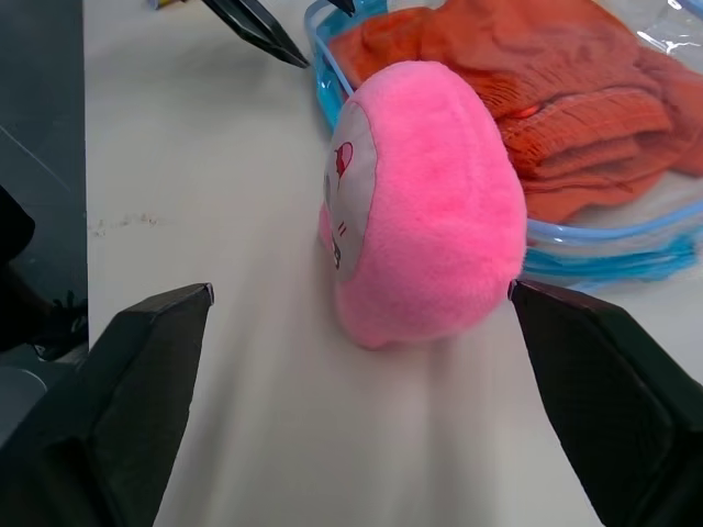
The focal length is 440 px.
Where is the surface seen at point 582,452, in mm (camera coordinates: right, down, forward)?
(40, 32, 72)

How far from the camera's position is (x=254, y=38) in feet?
0.81

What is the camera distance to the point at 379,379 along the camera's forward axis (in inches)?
6.94

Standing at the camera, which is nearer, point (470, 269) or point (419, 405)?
point (470, 269)

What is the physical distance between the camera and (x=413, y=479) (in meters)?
0.15

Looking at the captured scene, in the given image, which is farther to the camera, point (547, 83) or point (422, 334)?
point (547, 83)

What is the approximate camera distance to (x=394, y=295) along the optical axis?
0.12 metres

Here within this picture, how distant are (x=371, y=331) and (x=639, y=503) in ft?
0.32

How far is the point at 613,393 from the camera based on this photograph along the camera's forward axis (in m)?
0.07

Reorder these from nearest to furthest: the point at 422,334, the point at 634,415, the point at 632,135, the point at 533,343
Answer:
the point at 634,415, the point at 533,343, the point at 422,334, the point at 632,135

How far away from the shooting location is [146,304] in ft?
0.27

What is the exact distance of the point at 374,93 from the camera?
137 millimetres

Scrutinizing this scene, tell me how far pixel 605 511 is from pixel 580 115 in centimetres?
18.4

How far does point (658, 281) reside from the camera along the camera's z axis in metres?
0.18

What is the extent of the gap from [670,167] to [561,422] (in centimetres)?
18.1

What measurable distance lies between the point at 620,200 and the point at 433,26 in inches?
5.67

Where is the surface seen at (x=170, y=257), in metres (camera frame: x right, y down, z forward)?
(-0.091, -0.002, 0.229)

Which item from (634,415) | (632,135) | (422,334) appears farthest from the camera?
(632,135)

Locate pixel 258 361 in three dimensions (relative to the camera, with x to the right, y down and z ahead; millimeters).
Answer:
(-37, 43, 187)

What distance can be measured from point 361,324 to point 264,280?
0.254 feet

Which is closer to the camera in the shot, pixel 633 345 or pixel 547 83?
pixel 633 345

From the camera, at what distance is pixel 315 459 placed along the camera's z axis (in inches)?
6.35
